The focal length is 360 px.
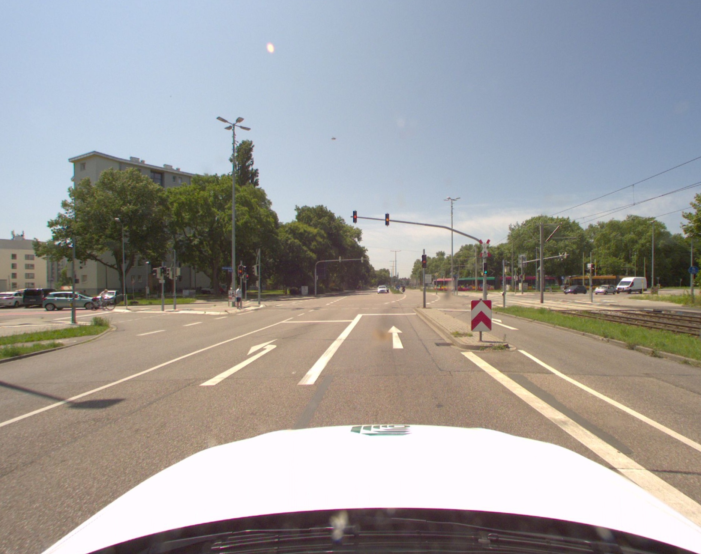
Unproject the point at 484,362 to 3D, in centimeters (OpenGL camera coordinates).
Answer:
(263, -164, -690)

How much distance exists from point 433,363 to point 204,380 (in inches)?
162

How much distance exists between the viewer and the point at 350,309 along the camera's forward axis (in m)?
23.2

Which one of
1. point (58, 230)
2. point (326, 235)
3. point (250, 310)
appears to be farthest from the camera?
point (326, 235)

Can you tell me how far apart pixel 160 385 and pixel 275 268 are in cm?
5293

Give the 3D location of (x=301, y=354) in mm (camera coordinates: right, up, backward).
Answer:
(-1087, -1725, -8271)

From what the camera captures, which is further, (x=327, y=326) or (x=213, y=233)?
(x=213, y=233)

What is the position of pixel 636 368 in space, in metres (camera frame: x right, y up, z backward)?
(5.42, -1.70, -6.47)

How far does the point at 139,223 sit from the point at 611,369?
54220mm

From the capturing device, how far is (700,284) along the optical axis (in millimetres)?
26020

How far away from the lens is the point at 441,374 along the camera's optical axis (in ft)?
20.1

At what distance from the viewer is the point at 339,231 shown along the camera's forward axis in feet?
229

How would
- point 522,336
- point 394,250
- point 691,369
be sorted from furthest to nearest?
point 394,250 → point 522,336 → point 691,369

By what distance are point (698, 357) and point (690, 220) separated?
27.7m

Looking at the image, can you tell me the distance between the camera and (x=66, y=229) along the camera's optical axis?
49.5 metres

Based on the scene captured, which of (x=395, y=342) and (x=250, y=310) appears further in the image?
(x=250, y=310)

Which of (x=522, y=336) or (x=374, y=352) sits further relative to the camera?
(x=522, y=336)

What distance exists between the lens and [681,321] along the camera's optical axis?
16.1m

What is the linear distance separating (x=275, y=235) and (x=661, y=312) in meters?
47.4

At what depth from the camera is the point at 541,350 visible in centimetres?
800

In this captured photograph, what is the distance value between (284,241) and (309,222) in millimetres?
10760

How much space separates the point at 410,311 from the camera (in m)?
20.4

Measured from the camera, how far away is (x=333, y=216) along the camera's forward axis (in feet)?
225
